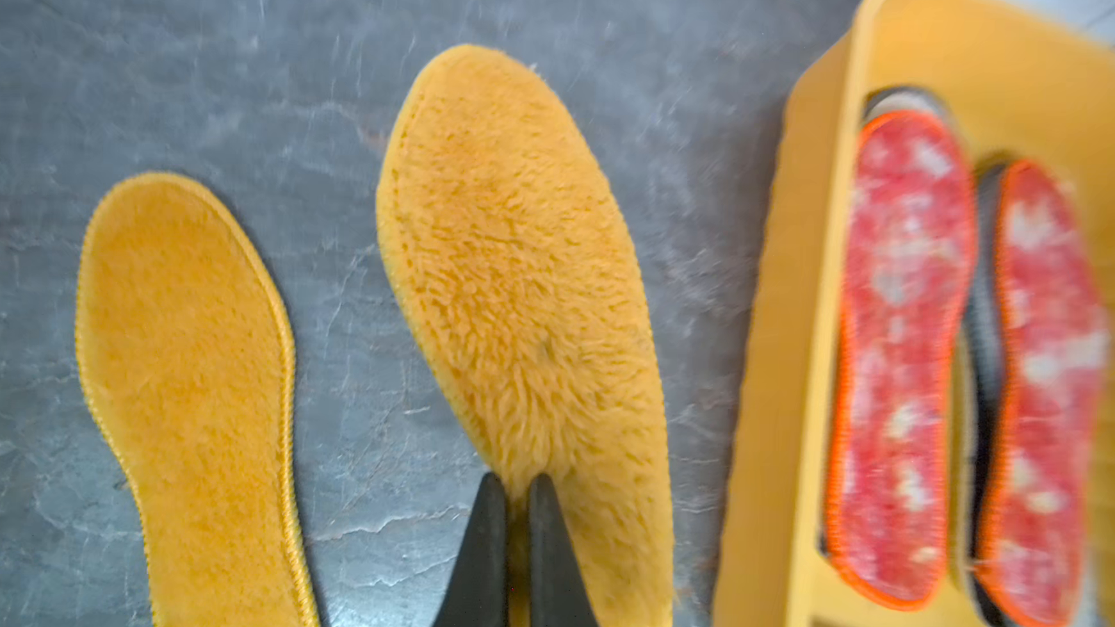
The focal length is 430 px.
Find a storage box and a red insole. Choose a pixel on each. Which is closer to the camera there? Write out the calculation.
Storage box: at (1032, 86), depth ≈ 24.9 cm
Red insole: at (912, 203), depth ≈ 21.9 cm
Compare the depths: 21.9 < 24.9
Answer: red insole
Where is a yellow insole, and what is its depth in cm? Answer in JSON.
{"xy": [186, 348], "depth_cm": 18.0}
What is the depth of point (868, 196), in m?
0.22
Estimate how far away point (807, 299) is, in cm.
17.8
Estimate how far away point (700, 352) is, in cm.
22.1
